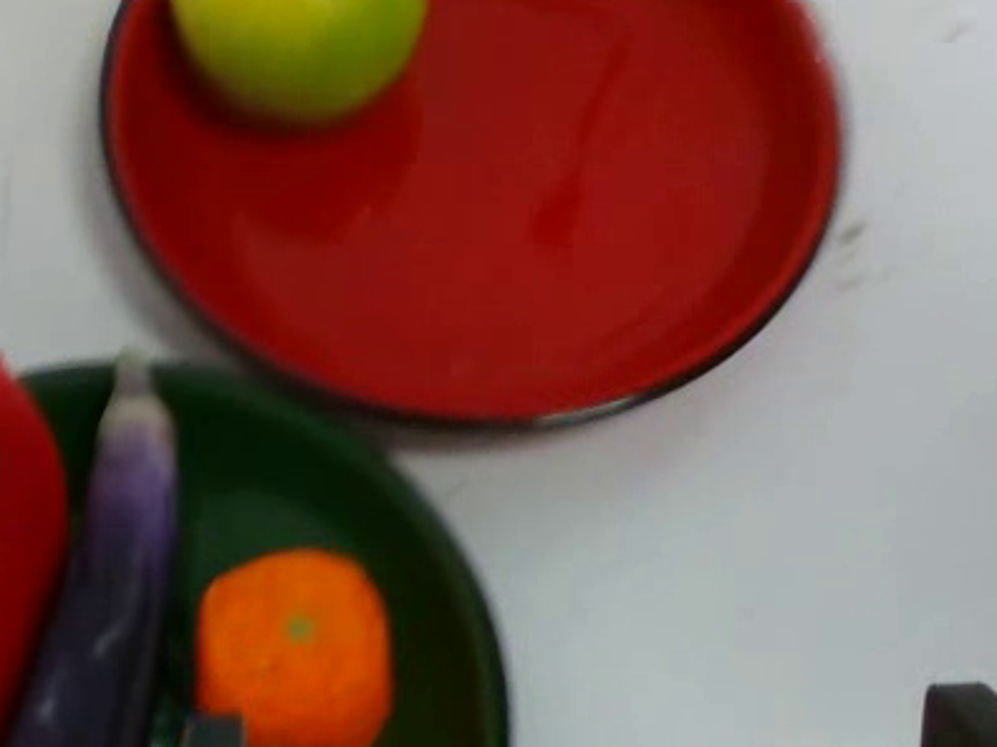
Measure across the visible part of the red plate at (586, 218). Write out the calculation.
Real span ≈ 22.4 cm
Edges: (117, 194), (836, 194)
Span in the image = 836 - 117 = 719 px
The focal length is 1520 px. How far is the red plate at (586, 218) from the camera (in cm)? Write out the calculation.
Depth = focal length · real span / span in the image = 1520 · 22.4 / 719 = 47.4 cm
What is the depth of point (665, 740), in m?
0.44
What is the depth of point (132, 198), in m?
0.48
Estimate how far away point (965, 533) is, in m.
0.47
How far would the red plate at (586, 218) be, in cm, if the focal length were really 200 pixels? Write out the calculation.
Depth = focal length · real span / span in the image = 200 · 22.4 / 719 = 6.2 cm
